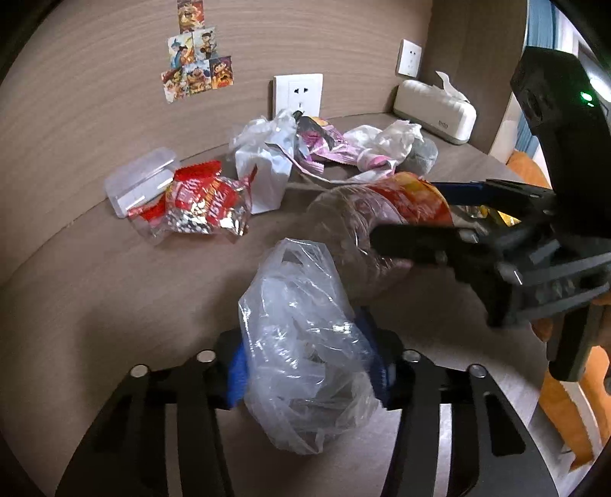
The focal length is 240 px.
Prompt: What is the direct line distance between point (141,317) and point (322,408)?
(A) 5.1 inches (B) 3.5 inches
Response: (A)

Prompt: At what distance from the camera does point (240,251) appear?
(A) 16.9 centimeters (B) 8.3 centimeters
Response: (A)

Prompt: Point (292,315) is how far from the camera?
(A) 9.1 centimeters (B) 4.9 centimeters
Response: (A)

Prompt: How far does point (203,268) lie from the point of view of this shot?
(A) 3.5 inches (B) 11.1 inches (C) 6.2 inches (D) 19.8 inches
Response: (C)

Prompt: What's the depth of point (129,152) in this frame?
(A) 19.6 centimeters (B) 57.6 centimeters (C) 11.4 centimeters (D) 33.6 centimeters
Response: (A)

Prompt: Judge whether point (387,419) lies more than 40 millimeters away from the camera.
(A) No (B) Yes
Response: (B)

